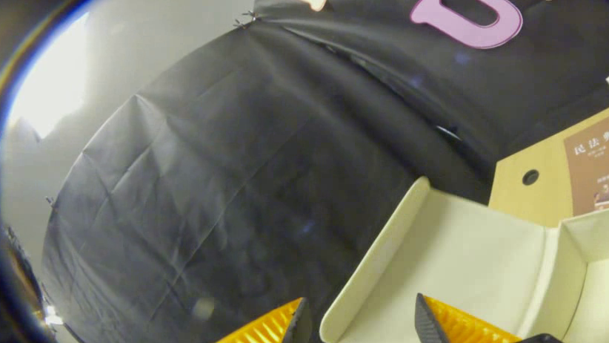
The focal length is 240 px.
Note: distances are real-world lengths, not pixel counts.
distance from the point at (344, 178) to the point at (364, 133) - 20.8 centimetres
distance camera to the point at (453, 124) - 79.7 centimetres
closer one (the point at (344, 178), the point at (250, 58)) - The point at (344, 178)
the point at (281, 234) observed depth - 68.0 centimetres
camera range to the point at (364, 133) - 82.7 centimetres
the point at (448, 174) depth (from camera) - 75.6 centimetres
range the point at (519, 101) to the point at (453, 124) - 29.3 centimetres
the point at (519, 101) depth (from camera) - 54.4 centimetres
